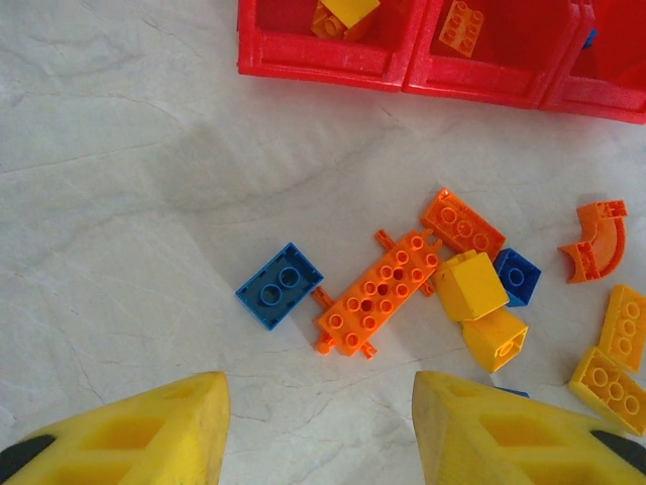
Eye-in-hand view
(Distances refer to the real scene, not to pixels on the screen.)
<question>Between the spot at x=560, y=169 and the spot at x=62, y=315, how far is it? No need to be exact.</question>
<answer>Looks like 40 cm.</answer>
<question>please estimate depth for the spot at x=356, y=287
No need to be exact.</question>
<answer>Close to 26 cm.</answer>
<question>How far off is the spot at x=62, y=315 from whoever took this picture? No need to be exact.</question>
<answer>23 cm, roughly.</answer>
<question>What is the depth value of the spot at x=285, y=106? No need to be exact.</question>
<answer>That's 30 cm.</answer>
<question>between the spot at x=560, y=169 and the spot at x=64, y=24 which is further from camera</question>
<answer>It would be the spot at x=560, y=169.</answer>
